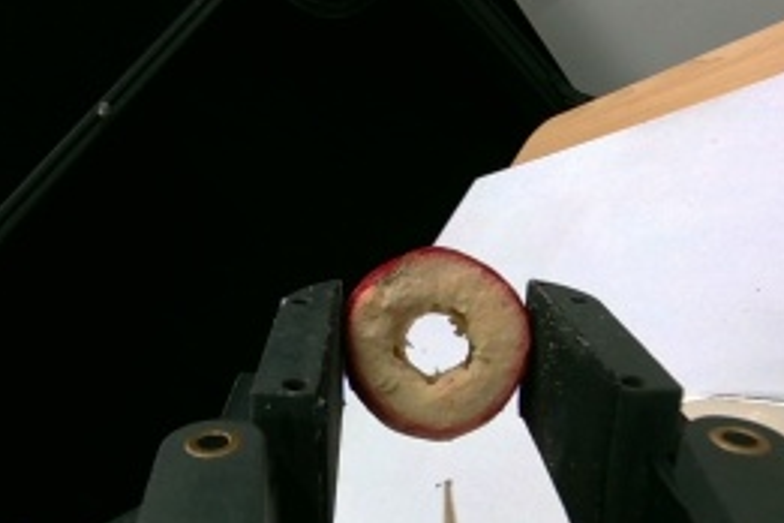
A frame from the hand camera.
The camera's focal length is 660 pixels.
Tell me the width of the fruit slice at pixel [434, 407] in the real world. Answer: 23 mm
Depth reading at the fruit slice at pixel [434, 407]? Answer: 80 mm
